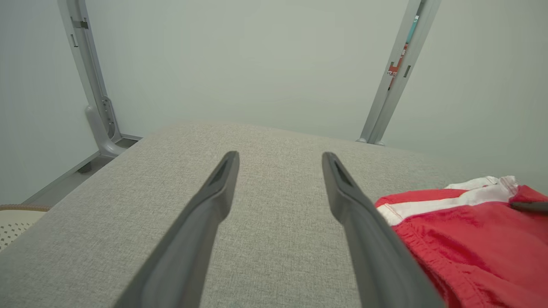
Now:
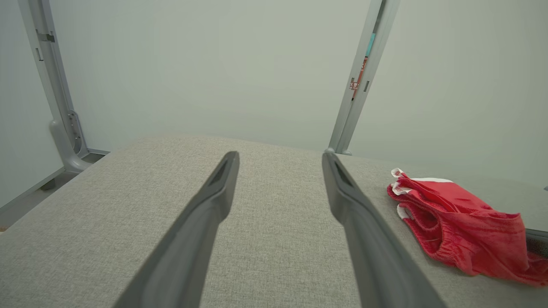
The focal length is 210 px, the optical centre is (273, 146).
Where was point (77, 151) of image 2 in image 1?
[111, 136]
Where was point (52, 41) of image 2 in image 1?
[86, 27]
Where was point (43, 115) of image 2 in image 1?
[78, 101]
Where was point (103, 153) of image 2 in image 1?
[136, 138]
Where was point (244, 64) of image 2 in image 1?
[275, 48]
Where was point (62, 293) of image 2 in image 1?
[99, 284]
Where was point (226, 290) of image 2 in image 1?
[270, 291]
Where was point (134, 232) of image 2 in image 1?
[171, 221]
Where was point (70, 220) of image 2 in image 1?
[107, 206]
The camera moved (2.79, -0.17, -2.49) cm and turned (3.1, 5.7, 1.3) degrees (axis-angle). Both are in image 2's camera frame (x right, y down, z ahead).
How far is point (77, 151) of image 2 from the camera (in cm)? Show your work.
Same point in image 1: (111, 136)
Lens distortion: too large to triangulate
Estimated depth ≈ 83.0 cm
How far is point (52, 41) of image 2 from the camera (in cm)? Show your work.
Same point in image 1: (86, 27)
Lens distortion: too large to triangulate
Estimated depth ≈ 64.9 cm
